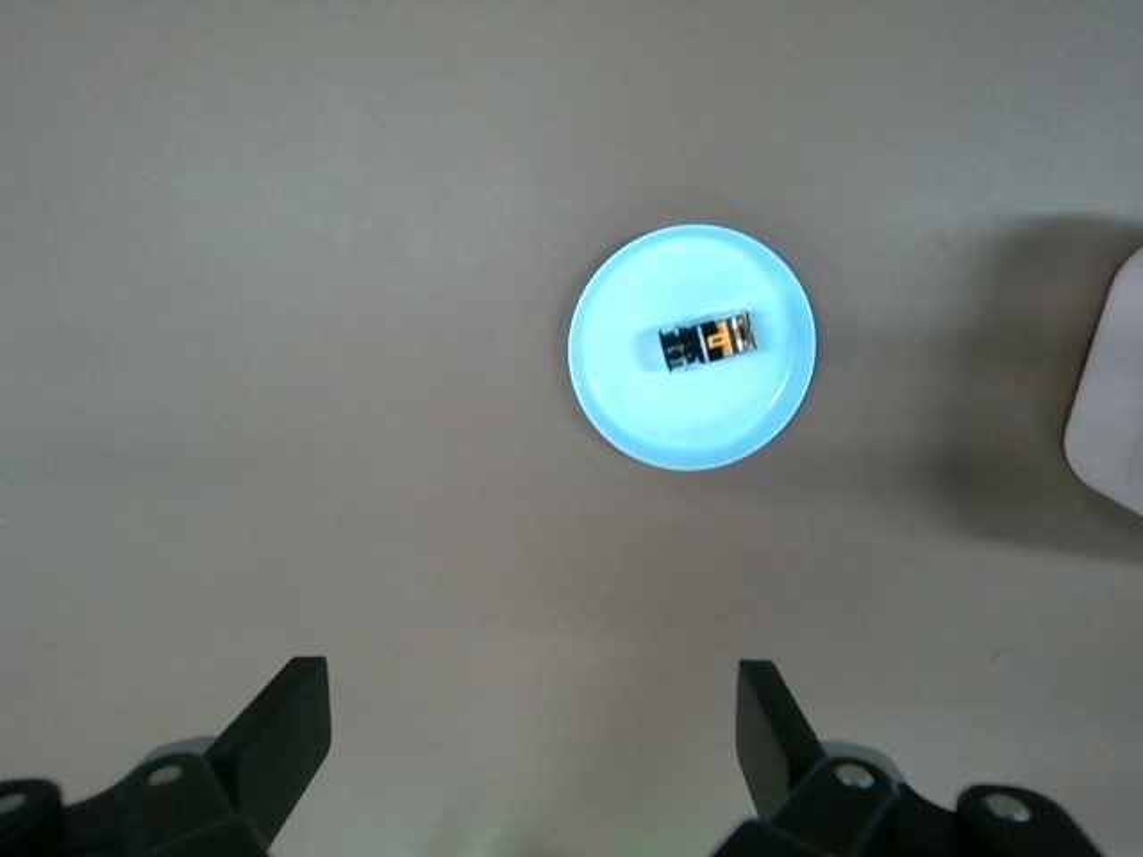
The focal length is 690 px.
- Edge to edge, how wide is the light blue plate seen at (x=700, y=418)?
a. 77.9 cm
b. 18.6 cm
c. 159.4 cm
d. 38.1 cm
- b
